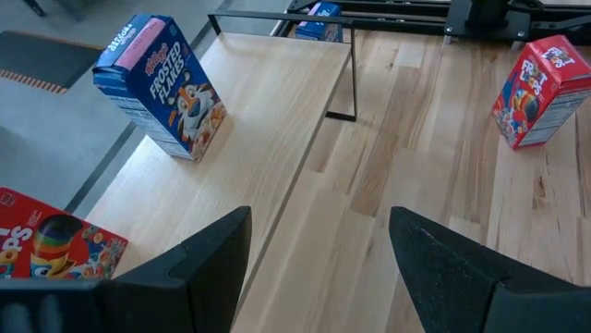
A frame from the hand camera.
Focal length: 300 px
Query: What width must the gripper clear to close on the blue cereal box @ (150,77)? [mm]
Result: 80 millimeters
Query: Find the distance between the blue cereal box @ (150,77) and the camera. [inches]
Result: 9.3 inches
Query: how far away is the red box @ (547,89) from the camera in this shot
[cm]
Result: 32.9 centimeters
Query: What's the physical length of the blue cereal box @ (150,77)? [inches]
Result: 4.9 inches
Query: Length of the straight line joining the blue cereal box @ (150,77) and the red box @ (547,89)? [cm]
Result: 40.6 centimeters
